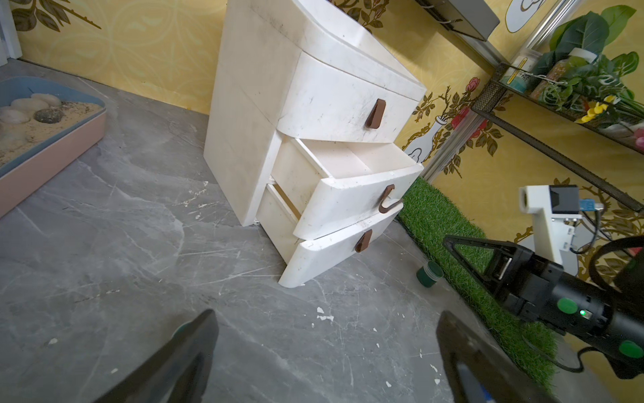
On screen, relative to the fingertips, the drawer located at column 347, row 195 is higher.
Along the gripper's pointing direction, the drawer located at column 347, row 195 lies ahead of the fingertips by 151 mm.
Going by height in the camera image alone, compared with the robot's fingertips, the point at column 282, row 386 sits lower.
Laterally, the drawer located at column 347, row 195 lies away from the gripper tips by 25 mm right.
